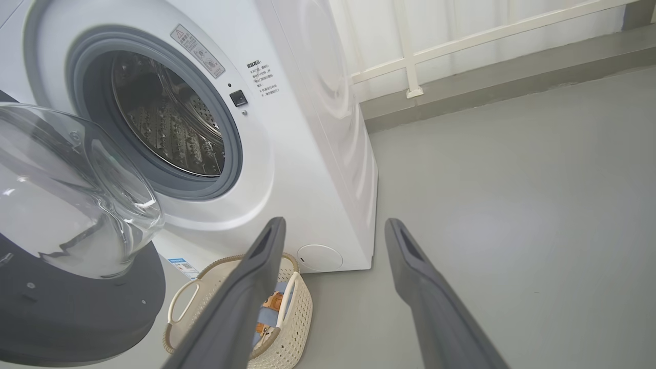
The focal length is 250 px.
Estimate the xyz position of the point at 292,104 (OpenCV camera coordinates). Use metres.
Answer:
(-0.051, -0.148, 0.370)

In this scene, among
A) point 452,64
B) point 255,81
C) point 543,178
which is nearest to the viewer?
point 255,81

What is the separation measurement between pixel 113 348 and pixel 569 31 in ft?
5.703

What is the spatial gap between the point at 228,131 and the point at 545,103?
1090 millimetres

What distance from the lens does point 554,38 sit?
1036 millimetres

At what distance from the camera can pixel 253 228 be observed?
0.576m

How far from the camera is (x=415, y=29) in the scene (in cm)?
108.3

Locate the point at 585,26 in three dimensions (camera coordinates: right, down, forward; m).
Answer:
(1.087, -0.753, 0.983)

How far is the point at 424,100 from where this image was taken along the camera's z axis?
1108mm

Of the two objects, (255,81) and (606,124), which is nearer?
(255,81)

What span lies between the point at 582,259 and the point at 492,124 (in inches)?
23.75

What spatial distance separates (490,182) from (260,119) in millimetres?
647

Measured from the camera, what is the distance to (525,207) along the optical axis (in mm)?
605

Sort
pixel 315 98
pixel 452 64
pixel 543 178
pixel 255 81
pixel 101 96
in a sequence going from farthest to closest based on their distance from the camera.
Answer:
1. pixel 452 64
2. pixel 543 178
3. pixel 101 96
4. pixel 315 98
5. pixel 255 81

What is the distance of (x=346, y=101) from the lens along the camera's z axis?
25.10 inches

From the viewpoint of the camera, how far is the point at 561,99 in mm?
869

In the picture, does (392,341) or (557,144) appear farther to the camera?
(557,144)

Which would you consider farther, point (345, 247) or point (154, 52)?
point (345, 247)

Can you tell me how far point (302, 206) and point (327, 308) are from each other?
266mm

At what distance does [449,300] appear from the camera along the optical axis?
0.070 m

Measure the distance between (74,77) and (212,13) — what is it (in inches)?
12.70

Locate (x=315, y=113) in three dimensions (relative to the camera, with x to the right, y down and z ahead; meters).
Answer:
(-0.020, -0.155, 0.427)

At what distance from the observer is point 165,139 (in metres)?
0.668
